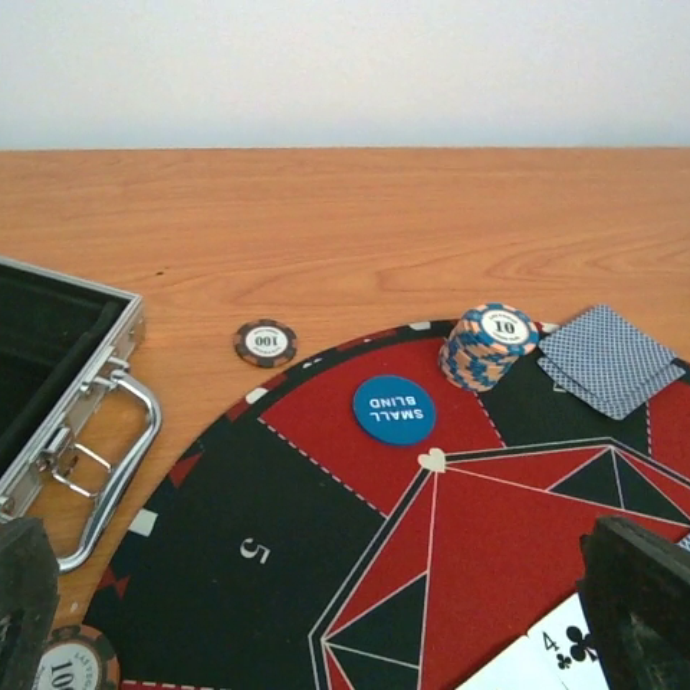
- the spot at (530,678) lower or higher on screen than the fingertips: lower
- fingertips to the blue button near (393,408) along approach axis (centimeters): 20.9
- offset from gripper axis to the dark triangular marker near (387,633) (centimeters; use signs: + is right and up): [3.2, -14.4]
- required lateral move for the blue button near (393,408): right
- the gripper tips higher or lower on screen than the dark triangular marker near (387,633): higher
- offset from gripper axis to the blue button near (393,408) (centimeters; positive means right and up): [4.6, -9.7]
